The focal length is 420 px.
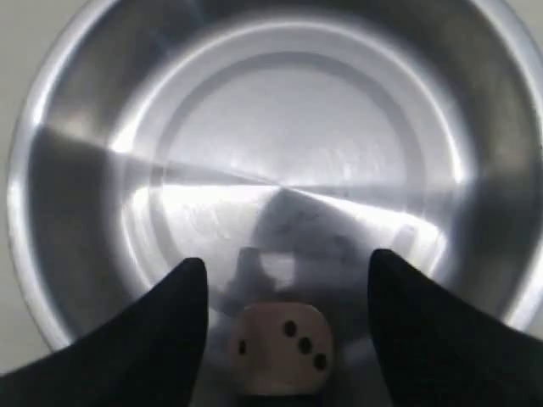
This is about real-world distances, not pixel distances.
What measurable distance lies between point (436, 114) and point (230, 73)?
0.284 feet

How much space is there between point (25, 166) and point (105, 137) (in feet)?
0.12

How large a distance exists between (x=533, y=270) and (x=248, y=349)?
0.09 meters

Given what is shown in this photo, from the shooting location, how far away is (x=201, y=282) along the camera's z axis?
11.0cm

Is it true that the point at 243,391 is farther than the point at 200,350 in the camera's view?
Yes

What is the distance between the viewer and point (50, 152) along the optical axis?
0.491 feet

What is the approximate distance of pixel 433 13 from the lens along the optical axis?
0.14m

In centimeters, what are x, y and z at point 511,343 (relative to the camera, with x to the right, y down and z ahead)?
(3.9, 2.5, 6.8)

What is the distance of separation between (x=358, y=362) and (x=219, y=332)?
0.182 feet

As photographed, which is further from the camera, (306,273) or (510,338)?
(306,273)

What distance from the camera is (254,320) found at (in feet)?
0.46

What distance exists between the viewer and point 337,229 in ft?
0.56

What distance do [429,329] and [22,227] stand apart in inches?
5.05

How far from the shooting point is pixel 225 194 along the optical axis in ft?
0.58

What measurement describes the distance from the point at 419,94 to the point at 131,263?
135mm

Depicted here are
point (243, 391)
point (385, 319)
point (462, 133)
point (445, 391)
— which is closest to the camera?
point (445, 391)

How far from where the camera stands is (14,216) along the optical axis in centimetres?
14.0

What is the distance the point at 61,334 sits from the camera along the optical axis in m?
0.14

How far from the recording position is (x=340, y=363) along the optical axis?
161mm

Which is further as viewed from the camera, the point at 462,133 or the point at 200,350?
the point at 462,133

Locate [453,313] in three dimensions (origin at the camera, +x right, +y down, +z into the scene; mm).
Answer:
(35, 24, 81)

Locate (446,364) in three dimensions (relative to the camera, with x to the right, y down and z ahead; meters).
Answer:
(0.029, 0.029, 0.069)

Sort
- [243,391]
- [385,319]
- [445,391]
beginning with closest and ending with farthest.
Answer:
[445,391] → [385,319] → [243,391]
